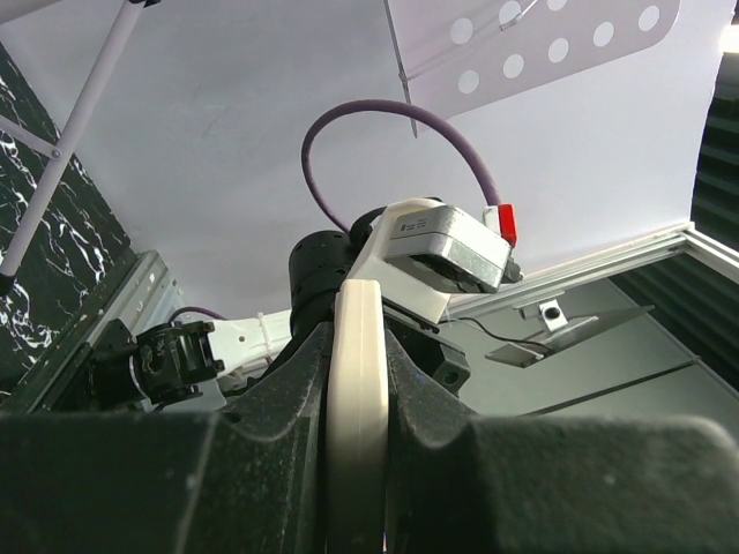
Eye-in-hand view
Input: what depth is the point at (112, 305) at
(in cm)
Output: About 61.3 cm.
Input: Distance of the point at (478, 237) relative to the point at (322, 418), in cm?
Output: About 12.5 cm.
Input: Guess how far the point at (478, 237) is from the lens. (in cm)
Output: About 18.8 cm.
